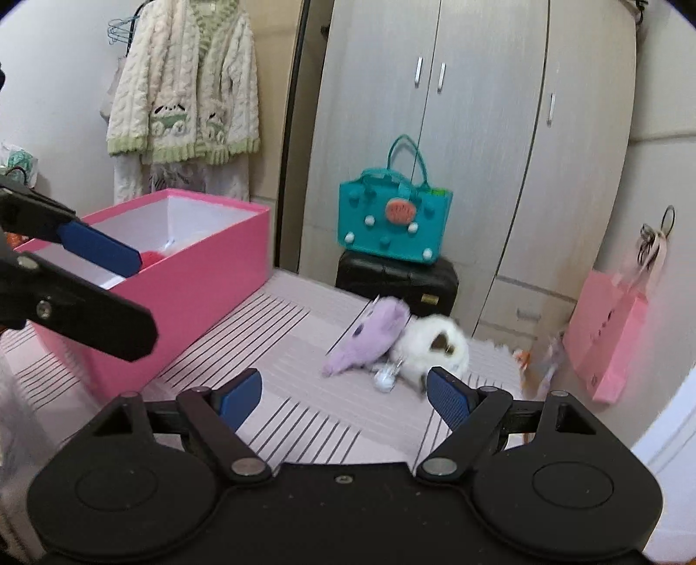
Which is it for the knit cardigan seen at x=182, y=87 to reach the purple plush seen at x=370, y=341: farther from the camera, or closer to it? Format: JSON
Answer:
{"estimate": "closer"}
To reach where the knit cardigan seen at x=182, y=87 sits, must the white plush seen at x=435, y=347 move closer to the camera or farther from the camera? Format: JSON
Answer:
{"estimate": "farther"}
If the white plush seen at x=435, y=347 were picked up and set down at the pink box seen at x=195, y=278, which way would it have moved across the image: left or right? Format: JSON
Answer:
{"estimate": "left"}
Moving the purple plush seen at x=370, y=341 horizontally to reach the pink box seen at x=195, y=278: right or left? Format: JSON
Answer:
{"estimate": "left"}
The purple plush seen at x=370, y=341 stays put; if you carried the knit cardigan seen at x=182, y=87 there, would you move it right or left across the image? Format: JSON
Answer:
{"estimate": "right"}
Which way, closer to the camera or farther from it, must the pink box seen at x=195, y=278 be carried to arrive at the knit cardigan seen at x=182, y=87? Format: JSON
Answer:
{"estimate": "farther"}
